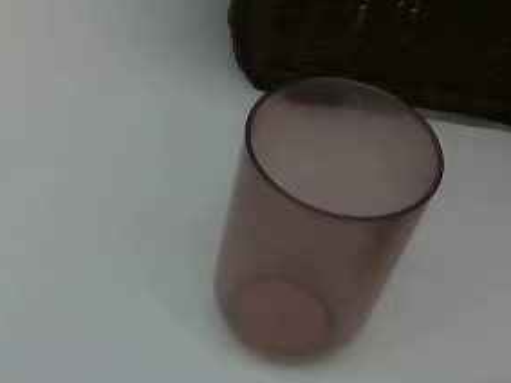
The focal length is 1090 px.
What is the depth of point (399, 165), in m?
0.387
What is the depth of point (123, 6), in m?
0.552
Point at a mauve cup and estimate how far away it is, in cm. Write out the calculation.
Pixel: (340, 172)
Edges: (301, 357), (357, 83)
Size in the image = √((357 - 301)² + (357 - 83)²) = 280 px
Physical size ≈ 10.5 cm
Distance = focal length × physical size / size in the image = 1090 × 10.5 / 280 = 40.9 cm
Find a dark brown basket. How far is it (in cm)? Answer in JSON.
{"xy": [468, 28], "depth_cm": 47.4}
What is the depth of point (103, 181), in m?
0.483
